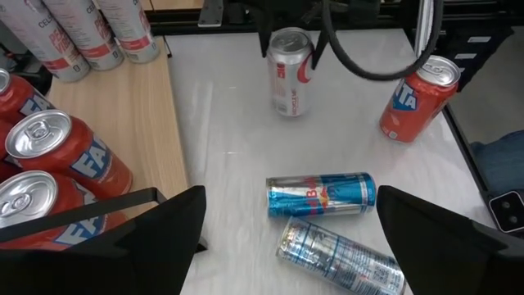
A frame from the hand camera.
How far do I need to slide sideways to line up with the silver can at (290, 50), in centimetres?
Just about 2.2 cm right.

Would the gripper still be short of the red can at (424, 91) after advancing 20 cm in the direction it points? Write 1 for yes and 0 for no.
1

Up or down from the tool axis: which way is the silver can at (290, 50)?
The gripper should go up.

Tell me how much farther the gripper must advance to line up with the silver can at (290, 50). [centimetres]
Roughly 26.2 cm.

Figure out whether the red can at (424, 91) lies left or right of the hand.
For the red can at (424, 91), it's right.

